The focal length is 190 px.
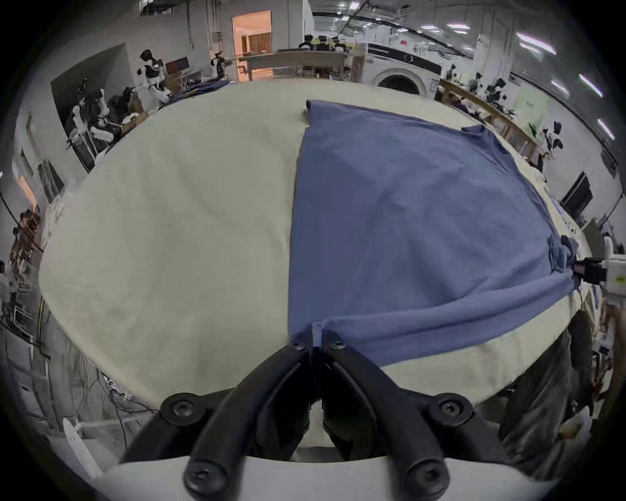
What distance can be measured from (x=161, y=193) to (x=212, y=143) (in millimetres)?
114

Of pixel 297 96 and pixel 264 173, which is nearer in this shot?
pixel 264 173

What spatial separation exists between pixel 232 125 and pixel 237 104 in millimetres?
161

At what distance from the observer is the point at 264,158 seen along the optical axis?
20.2 centimetres

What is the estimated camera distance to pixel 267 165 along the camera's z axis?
19.6 cm

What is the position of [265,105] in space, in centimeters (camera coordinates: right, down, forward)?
(-10.4, -32.0, 31.7)

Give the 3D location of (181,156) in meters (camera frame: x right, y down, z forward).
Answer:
(-0.201, -0.145, 0.212)

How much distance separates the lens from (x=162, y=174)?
0.625 ft

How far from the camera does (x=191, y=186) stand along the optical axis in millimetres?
178

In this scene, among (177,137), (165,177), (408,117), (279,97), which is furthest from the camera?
(279,97)

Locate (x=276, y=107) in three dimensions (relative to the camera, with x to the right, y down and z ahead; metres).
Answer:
(-0.074, -0.295, 0.304)

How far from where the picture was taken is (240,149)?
21.2cm

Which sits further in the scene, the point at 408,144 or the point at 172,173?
the point at 408,144

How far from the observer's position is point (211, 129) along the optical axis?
25.6cm

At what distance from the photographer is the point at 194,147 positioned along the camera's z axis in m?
0.222

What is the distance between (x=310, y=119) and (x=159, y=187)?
0.805 ft

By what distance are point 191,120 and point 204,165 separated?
0.264 m

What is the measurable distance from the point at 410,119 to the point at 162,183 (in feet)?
1.535

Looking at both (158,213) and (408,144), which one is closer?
(158,213)

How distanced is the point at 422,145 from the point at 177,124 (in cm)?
54.0

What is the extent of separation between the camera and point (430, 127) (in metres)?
0.286

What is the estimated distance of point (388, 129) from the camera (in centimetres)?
26.3

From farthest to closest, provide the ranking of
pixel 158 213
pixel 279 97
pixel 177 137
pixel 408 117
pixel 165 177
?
pixel 279 97 → pixel 408 117 → pixel 177 137 → pixel 165 177 → pixel 158 213
